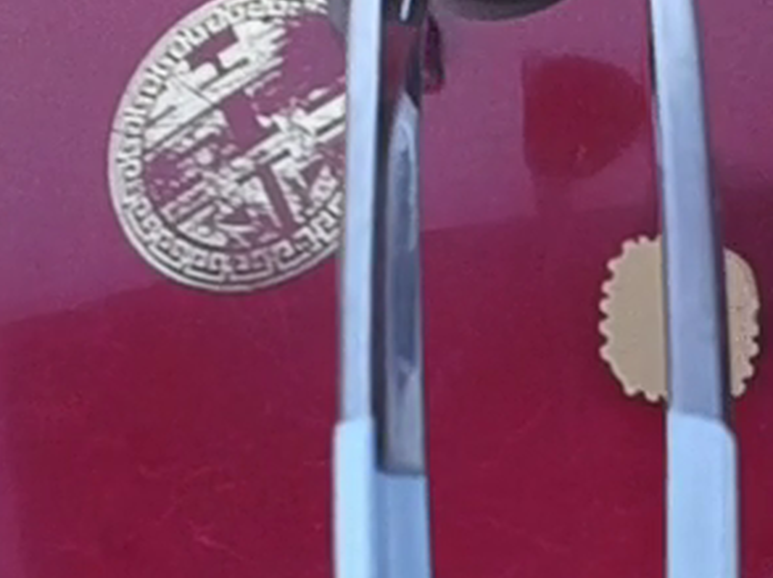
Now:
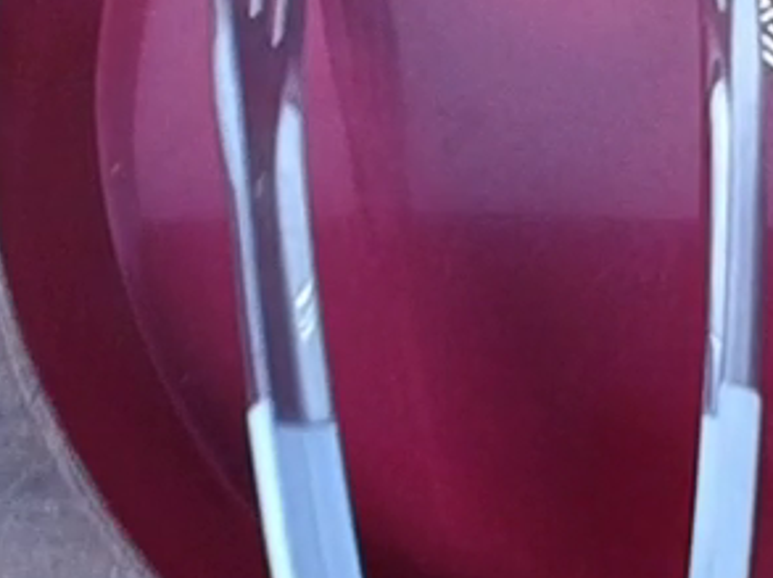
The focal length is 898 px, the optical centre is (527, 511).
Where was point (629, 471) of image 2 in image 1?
[124, 573]
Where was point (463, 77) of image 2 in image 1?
[6, 331]
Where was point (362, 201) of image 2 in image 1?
out of view
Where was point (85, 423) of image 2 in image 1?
out of view
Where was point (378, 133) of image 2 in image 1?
out of view
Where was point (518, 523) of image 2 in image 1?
out of view
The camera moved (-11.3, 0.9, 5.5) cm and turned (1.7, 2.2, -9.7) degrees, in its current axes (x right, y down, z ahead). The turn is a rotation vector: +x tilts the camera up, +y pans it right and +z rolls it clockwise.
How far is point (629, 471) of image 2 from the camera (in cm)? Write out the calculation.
In image 1: (124, 573)
Lens distortion: too large to triangulate
Depth by eye ~ 12.8 cm
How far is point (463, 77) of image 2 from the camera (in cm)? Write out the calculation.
In image 1: (6, 331)
Lens distortion: too large to triangulate
Depth by eye ~ 12.9 cm
